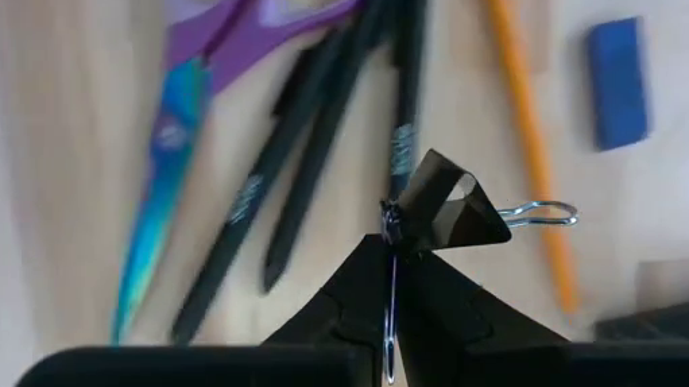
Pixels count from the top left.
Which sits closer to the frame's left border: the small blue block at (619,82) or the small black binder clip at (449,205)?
The small black binder clip
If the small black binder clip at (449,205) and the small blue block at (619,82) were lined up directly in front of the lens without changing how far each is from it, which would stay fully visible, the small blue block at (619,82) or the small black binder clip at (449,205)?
The small black binder clip
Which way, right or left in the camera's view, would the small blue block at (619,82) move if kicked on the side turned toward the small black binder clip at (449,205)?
Right
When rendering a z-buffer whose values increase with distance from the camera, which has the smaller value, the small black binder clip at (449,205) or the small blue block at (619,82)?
The small black binder clip
